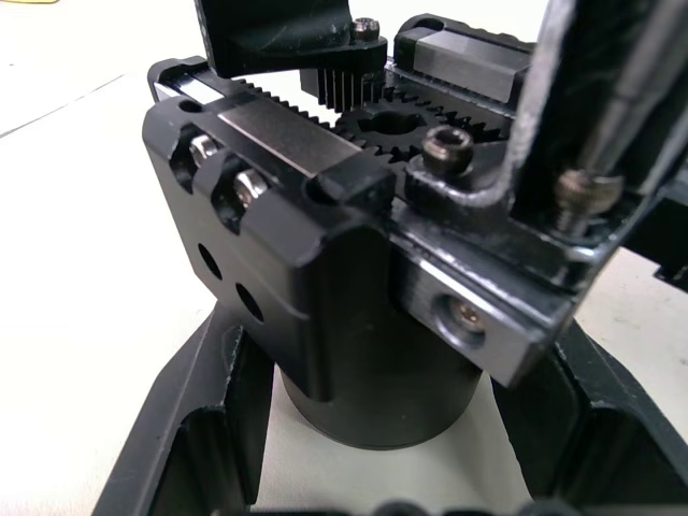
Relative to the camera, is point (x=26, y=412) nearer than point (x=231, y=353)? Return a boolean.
False
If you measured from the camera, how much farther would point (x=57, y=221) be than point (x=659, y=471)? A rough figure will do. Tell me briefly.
Just about 9 cm.
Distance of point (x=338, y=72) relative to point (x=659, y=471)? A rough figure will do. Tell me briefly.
Looks like 7 cm.
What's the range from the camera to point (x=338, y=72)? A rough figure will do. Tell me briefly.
Somewhere near 7 cm.
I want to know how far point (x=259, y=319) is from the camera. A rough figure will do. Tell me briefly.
Its depth is about 6 cm.
